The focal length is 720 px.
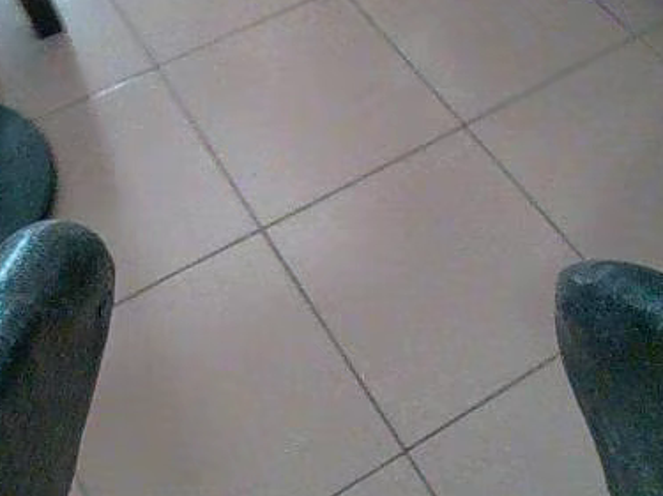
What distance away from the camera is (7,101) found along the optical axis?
0.876 m

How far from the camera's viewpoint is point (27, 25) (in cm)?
93.1

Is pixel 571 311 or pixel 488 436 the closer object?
pixel 571 311

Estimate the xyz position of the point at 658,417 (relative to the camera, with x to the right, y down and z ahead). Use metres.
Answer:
(0.035, 0.018, 0.078)

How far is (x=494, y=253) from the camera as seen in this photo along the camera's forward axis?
826 mm

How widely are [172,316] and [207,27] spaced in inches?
15.97

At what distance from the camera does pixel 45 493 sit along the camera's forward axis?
0.251 ft

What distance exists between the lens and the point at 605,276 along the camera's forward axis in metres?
0.094

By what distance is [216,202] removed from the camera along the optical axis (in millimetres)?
837

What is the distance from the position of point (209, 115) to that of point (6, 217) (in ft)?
0.883

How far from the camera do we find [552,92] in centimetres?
92.3

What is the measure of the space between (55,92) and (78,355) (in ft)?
2.915

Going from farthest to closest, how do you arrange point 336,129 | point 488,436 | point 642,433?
point 336,129 > point 488,436 > point 642,433

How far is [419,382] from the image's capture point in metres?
0.757

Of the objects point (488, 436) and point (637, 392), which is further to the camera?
point (488, 436)

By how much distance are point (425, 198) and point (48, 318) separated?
79.4cm

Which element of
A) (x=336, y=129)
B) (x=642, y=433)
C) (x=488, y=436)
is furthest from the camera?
(x=336, y=129)

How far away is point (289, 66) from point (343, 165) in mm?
162

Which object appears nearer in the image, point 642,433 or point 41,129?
point 642,433

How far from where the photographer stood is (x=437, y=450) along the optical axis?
2.379 ft

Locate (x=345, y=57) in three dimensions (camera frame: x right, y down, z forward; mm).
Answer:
(18, -249, 933)

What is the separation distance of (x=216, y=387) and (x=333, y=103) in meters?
0.382

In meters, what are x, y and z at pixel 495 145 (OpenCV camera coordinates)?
(0.200, -0.125, 0.887)
